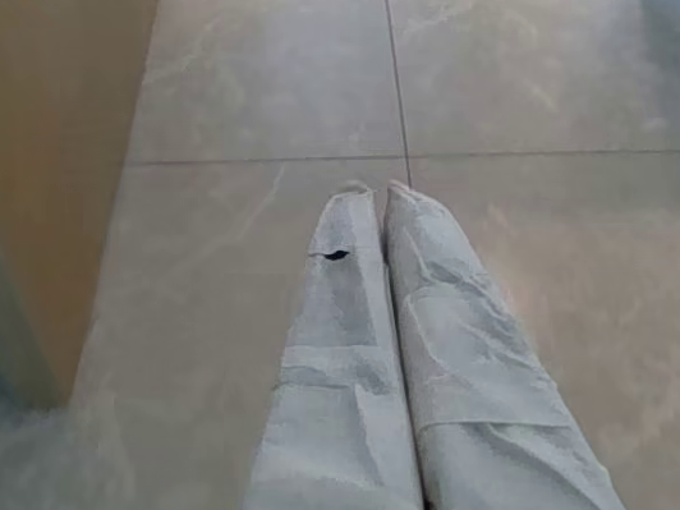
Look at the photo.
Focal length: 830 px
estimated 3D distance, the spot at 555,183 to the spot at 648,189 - 12.3 cm
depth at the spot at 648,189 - 113.1 cm
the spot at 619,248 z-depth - 105.7 cm
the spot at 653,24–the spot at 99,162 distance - 94.4 cm
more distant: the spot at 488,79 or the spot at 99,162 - The spot at 488,79
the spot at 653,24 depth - 140.6 cm
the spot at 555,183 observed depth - 113.9 cm
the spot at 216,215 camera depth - 109.4 cm
